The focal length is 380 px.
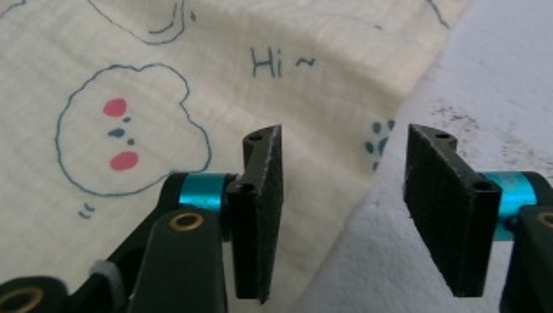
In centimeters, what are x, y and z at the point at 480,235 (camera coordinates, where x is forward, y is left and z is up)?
(6.9, -3.8, -1.5)

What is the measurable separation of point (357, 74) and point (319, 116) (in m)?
0.022

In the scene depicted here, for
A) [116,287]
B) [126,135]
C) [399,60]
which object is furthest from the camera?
[399,60]

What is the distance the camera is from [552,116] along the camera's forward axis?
13.5 centimetres

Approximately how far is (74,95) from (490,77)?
15.3 centimetres

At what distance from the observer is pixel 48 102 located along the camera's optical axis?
0.127 m

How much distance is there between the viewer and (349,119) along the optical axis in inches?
5.04

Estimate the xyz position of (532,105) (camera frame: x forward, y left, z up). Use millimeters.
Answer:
(138, -99, 19)

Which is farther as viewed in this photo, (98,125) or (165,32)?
(165,32)

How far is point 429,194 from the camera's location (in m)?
0.085

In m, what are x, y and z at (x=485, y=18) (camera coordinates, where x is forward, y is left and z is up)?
(0.163, -0.095, 0.063)

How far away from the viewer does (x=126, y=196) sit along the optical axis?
0.336 ft

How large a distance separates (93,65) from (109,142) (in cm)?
4.1

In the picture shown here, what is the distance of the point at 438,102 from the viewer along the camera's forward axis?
13.9cm

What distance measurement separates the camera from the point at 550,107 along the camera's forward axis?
0.450 feet

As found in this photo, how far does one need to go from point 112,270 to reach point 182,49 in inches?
3.82

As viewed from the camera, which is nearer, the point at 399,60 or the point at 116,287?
the point at 116,287

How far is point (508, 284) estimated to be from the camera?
0.069m

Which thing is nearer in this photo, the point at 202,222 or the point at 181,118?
the point at 202,222

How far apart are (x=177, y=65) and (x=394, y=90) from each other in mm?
78

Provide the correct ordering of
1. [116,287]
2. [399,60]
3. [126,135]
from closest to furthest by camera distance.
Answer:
[116,287]
[126,135]
[399,60]

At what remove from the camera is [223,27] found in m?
0.147

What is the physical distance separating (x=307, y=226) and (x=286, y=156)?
0.073 feet
